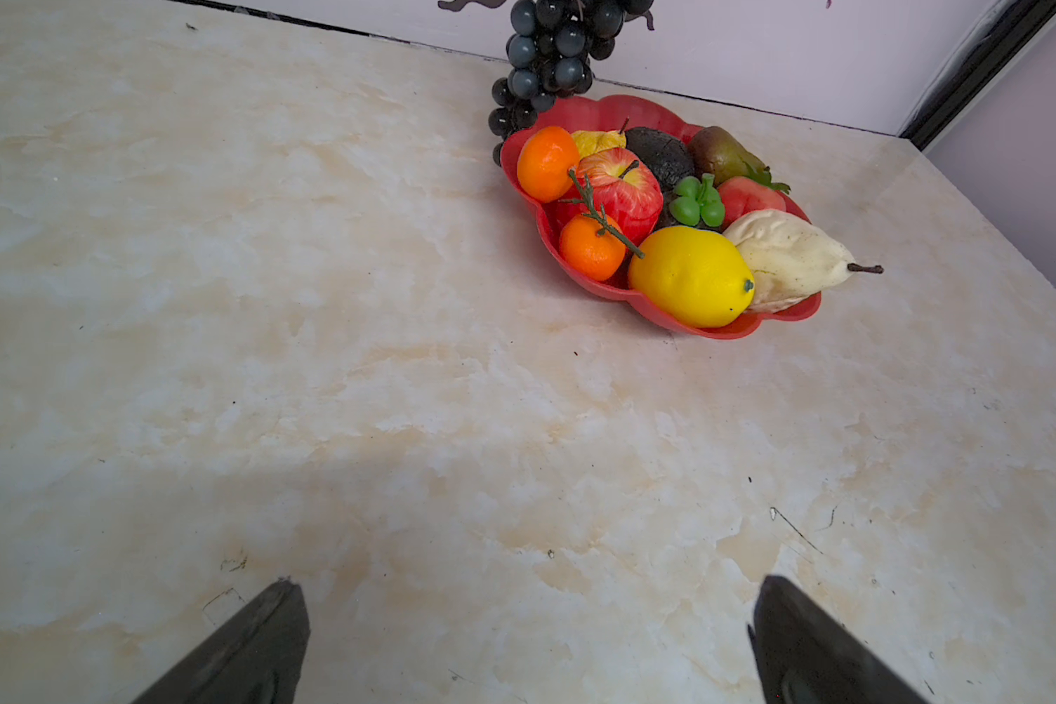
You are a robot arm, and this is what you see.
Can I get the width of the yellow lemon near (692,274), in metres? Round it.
0.07 m
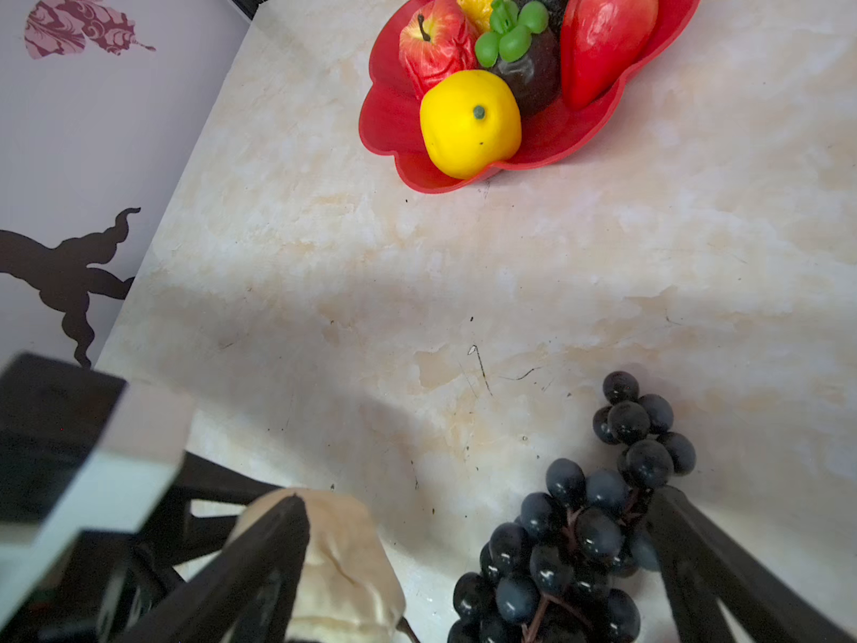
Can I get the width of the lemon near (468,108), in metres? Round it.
0.06 m
